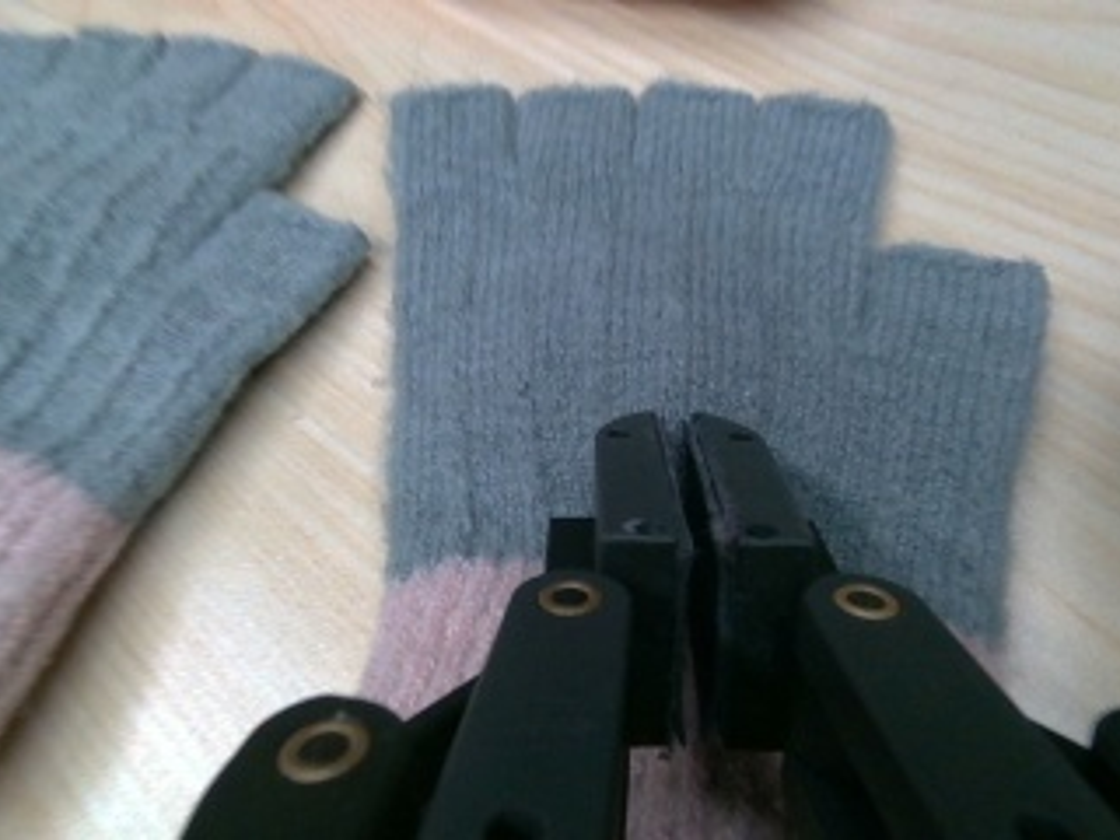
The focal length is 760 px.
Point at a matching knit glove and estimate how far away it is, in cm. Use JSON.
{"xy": [645, 271], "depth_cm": 12.5}
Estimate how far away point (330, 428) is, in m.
0.13
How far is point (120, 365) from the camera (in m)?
0.13
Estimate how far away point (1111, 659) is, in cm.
10.5
